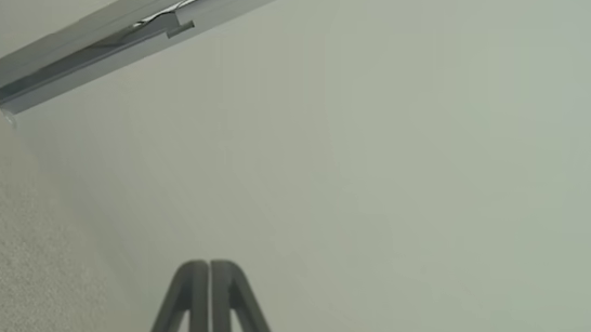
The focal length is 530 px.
- The spot at pixel column 218, row 32 closer than 40 inches to the lens?
= yep
- How far would I have to move to get from the spot at pixel column 423, row 282 to the spot at pixel column 292, row 91 in a straight line (inches)? Just the number.
= 15.9
- Estimate depth: the spot at pixel column 423, row 282. Report lengths in inches. Just the number.
= 35.0
- Report the depth value at the spot at pixel column 402, row 268. Report lengths in inches. Just the number.
= 34.1
- What distance is the spot at pixel column 588, row 130 from the camera at (inches)? Just the number.
= 31.7
- The spot at pixel column 292, row 91 further away than the spot at pixel column 368, row 223?
= nope
